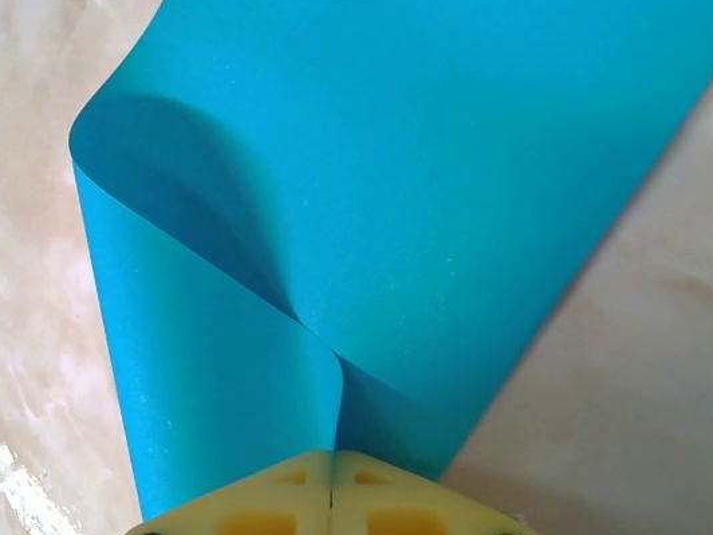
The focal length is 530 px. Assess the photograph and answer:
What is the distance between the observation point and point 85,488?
129 millimetres

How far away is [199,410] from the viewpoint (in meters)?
0.10

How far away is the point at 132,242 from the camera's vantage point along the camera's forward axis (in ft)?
0.34

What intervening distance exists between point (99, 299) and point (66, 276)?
0.071ft

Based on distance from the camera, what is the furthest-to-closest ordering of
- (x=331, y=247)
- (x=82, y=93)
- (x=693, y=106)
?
(x=82, y=93)
(x=331, y=247)
(x=693, y=106)

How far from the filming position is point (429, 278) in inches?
3.26

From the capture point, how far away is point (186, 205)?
0.340 feet

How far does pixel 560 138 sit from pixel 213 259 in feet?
0.21

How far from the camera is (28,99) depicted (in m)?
0.13

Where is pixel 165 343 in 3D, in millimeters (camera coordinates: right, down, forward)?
(-38, 15, 102)

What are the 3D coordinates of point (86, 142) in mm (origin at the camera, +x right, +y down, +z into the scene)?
(-60, -27, 113)

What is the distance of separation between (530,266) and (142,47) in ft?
0.29

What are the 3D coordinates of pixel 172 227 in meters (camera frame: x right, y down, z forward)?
(-0.037, -0.008, 0.103)

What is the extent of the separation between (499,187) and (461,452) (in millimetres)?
42

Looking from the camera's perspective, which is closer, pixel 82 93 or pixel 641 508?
pixel 641 508

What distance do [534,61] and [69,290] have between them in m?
0.12

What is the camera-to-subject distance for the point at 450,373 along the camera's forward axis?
83 mm

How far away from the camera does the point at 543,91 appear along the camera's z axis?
0.07 metres

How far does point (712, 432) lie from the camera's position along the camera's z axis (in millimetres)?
69

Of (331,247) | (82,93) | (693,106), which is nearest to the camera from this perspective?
(693,106)

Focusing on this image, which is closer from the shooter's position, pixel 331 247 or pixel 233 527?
pixel 233 527

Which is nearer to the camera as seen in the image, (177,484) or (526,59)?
(526,59)

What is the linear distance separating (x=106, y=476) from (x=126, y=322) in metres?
0.05
